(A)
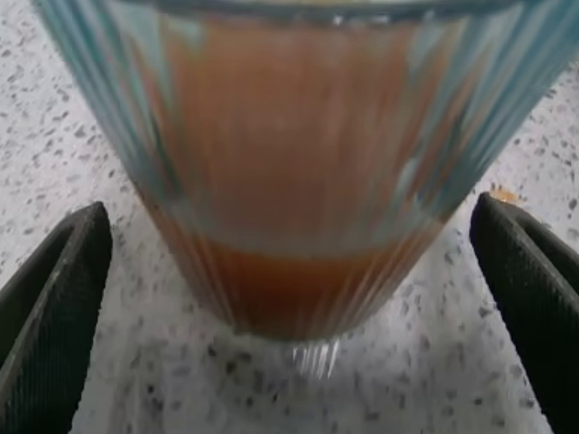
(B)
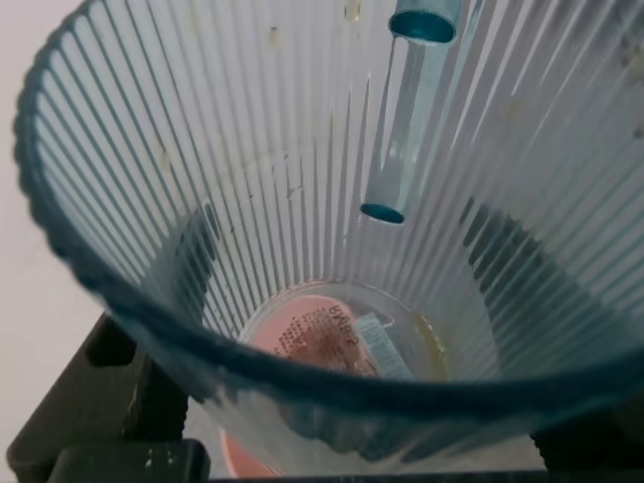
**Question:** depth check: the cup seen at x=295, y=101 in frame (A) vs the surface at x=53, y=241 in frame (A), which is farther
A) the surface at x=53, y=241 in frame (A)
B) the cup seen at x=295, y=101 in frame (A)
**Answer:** A

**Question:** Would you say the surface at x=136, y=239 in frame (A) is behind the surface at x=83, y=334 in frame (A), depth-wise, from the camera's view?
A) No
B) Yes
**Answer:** B

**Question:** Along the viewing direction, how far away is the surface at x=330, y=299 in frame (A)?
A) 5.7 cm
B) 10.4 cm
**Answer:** B

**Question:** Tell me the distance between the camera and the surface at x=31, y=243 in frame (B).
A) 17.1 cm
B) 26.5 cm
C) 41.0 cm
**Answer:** C

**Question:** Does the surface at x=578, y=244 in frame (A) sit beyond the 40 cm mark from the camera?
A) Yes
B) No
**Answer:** B

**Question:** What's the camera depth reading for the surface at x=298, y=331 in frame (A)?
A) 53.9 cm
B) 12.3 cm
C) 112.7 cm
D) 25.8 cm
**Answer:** B

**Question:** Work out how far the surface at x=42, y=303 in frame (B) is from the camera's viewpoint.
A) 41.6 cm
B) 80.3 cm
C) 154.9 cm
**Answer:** A

